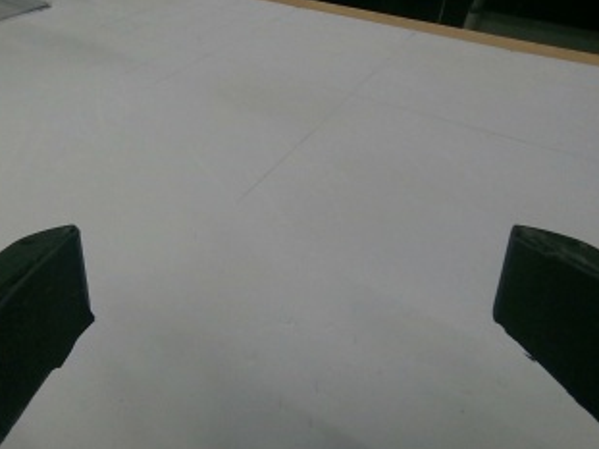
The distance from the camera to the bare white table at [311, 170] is 219 mm.
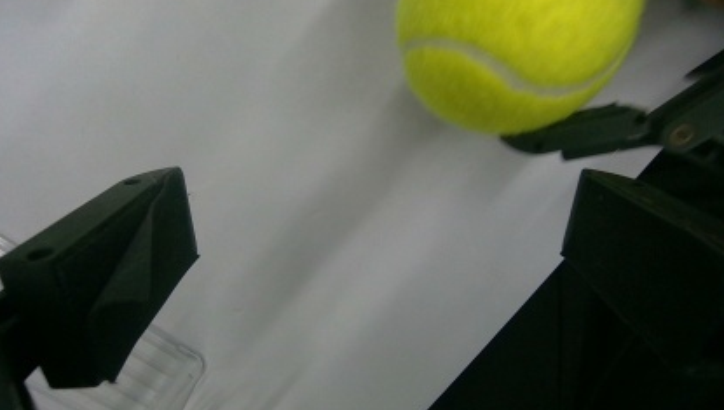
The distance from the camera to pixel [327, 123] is 174 mm.
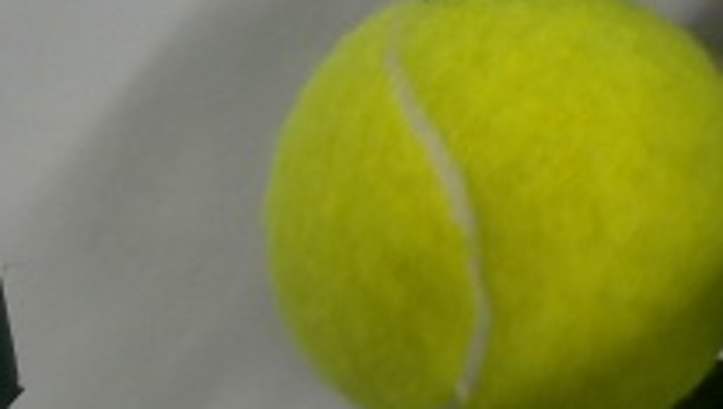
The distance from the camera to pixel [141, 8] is 168 mm.
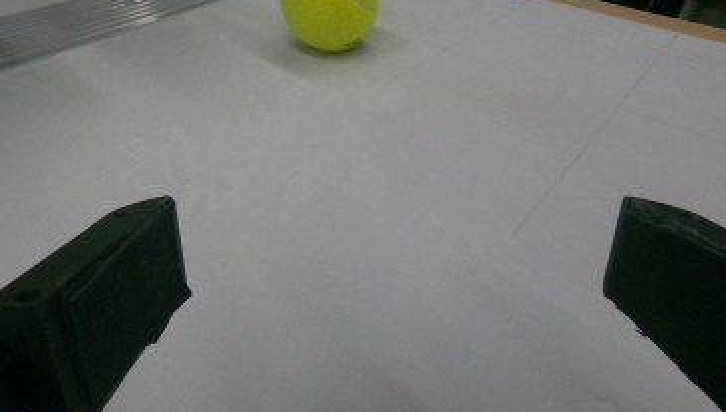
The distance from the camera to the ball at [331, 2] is 262 mm.
